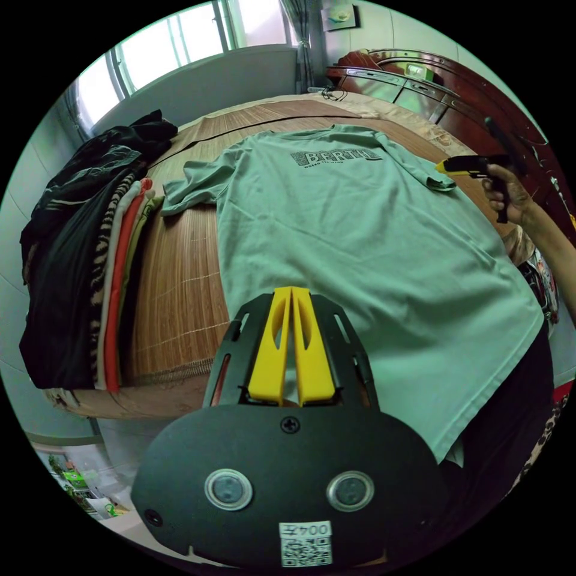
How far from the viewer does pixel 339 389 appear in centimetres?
6.2

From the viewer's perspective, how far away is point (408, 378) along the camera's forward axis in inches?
5.95

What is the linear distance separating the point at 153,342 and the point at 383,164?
54.9cm

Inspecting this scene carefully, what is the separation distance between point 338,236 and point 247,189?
0.188m

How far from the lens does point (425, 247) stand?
0.631 feet

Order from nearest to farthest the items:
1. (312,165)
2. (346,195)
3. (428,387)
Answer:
(428,387) < (346,195) < (312,165)

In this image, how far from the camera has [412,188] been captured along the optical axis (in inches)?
9.74

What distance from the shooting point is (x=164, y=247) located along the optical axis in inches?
9.33

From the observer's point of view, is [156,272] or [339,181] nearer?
[156,272]

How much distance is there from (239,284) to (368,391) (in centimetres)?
16.5

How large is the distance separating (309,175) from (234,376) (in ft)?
1.109

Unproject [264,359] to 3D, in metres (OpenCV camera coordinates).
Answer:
(-0.011, 0.030, 0.073)

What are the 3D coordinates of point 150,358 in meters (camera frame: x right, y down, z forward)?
(-0.183, 0.086, 0.167)

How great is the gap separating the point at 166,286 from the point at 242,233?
5.28 inches

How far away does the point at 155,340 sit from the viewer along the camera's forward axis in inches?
6.95

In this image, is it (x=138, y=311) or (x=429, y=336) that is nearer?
(x=429, y=336)

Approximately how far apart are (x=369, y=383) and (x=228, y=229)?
242mm

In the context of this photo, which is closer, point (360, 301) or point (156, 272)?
point (360, 301)

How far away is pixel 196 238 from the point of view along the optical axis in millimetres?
233

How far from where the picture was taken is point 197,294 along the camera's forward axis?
19.4 centimetres

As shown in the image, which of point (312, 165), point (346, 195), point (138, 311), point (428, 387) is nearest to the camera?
point (428, 387)

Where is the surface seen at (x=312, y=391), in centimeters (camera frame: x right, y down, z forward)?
(0.9, 4.0, 6.1)

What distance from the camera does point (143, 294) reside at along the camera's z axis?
207 millimetres
